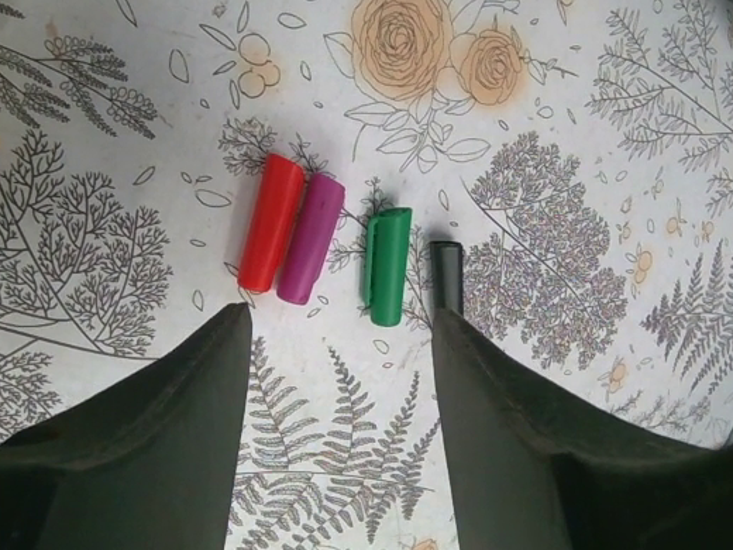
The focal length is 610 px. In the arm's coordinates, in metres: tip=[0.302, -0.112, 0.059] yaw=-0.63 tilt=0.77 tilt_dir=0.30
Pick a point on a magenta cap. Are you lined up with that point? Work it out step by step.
Magenta cap: at (323, 193)
Where the gripper would land, going straight down: (275, 270)
Gap right in the image: about 0.016 m
Gap up in the image: about 0.022 m
Image right, in the arm's axes = (cos(yaw), sin(yaw)) = (cos(-0.63), sin(-0.63)) = (0.808, -0.589)
Image up, in the arm's axes = (-sin(yaw), cos(yaw)) = (0.589, 0.808)
Move = gap right * image right + gap up * image up = 0.016 * (0.808, -0.589) + 0.022 * (0.589, 0.808) = (0.026, 0.008) m
Goal = tip + move = (0.302, -0.112) + (0.026, 0.008) = (0.328, -0.104) m
Length of the move = sqrt(0.026^2 + 0.008^2) = 0.027 m
Lined up (within 0.02 m)? 0.027 >= 0.02, so no
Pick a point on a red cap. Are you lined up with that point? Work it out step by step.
Red cap: at (282, 181)
Where the gripper would land, going straight down: (275, 270)
Gap right in the image: about 0.003 m
Gap up in the image: about 0.027 m
Image right, in the arm's axes = (cos(yaw), sin(yaw)) = (cos(-0.63), sin(-0.63)) = (0.808, -0.589)
Image up, in the arm's axes = (-sin(yaw), cos(yaw)) = (0.589, 0.808)
Move = gap right * image right + gap up * image up = 0.003 * (0.808, -0.589) + 0.027 * (0.589, 0.808) = (0.018, 0.020) m
Goal = tip + move = (0.302, -0.112) + (0.018, 0.020) = (0.320, -0.092) m
Length of the move = sqrt(0.018^2 + 0.020^2) = 0.027 m
Lined up (within 0.02 m)? 0.027 >= 0.02, so no
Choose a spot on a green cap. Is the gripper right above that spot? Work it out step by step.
Green cap: at (386, 258)
Where the gripper would land, going straight down: (275, 270)
Gap right in the image: about 0.041 m
Gap up in the image: about -0.004 m
Image right, in the arm's axes = (cos(yaw), sin(yaw)) = (cos(-0.63), sin(-0.63)) = (0.808, -0.589)
Image up, in the arm's axes = (-sin(yaw), cos(yaw)) = (0.589, 0.808)
Move = gap right * image right + gap up * image up = 0.041 * (0.808, -0.589) + (-0.004) * (0.589, 0.808) = (0.031, -0.027) m
Goal = tip + move = (0.302, -0.112) + (0.031, -0.027) = (0.333, -0.139) m
Length of the move = sqrt(0.031^2 + (-0.027)^2) = 0.041 m
Lined up (within 0.02 m)? 0.041 >= 0.02, so no
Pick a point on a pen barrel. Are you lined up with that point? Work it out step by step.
Pen barrel: at (444, 250)
Where the gripper would land, going straight down: (275, 270)
Gap right in the image: about 0.066 m
Gap up in the image: about -0.004 m
Image right, in the arm's axes = (cos(yaw), sin(yaw)) = (cos(-0.63), sin(-0.63)) = (0.808, -0.589)
Image up, in the arm's axes = (-sin(yaw), cos(yaw)) = (0.589, 0.808)
Move = gap right * image right + gap up * image up = 0.066 * (0.808, -0.589) + (-0.004) * (0.589, 0.808) = (0.051, -0.042) m
Goal = tip + move = (0.302, -0.112) + (0.051, -0.042) = (0.353, -0.154) m
Length of the move = sqrt(0.051^2 + (-0.042)^2) = 0.066 m
Lined up (within 0.02 m)? 0.066 >= 0.02, so no
